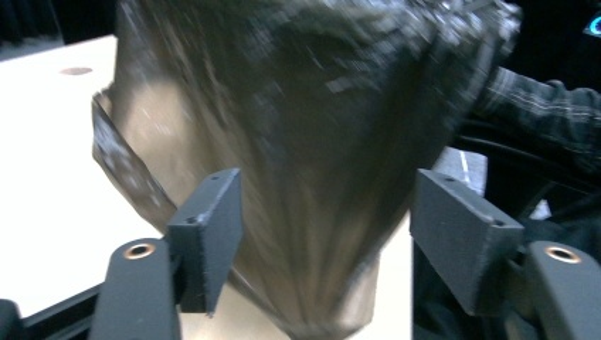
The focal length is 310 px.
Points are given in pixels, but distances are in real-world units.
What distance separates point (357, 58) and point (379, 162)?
4.5 cm

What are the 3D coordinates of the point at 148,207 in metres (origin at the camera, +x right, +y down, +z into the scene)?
(-0.074, 0.019, 0.150)

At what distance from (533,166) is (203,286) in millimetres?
569

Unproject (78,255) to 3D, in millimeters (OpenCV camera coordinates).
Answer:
(-166, 65, 229)

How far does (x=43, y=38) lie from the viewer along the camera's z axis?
7.097 ft

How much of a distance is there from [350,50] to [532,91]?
18.11 inches

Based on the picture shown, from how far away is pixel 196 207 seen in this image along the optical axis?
0.077 meters

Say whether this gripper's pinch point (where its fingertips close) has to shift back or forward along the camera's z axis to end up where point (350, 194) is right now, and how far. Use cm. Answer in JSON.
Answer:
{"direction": "forward", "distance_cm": 3.2}

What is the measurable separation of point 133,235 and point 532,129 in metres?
0.536

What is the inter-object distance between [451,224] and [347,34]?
0.085 metres

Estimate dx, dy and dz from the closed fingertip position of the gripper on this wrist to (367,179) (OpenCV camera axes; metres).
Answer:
(0.020, -0.002, 0.025)

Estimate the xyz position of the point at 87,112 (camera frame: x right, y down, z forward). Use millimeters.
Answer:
(-266, -71, 382)

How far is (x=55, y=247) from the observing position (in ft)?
0.760

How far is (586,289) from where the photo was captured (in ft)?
0.178

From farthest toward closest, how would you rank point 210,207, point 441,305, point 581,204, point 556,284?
point 581,204
point 441,305
point 210,207
point 556,284

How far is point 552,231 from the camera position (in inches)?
15.32

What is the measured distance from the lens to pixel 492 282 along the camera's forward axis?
0.238 ft

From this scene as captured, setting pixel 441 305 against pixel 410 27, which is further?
pixel 441 305

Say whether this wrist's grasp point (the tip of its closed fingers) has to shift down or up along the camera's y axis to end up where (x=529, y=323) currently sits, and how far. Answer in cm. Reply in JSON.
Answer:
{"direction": "down", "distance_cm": 2.4}

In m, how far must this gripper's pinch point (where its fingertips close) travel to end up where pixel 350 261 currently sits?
0.057

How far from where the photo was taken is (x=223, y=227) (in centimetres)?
8.4

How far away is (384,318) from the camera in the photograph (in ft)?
0.749

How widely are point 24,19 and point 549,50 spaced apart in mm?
2942

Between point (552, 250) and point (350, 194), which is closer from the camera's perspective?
point (552, 250)

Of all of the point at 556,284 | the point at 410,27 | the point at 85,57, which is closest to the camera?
the point at 556,284

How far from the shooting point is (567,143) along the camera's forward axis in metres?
0.444
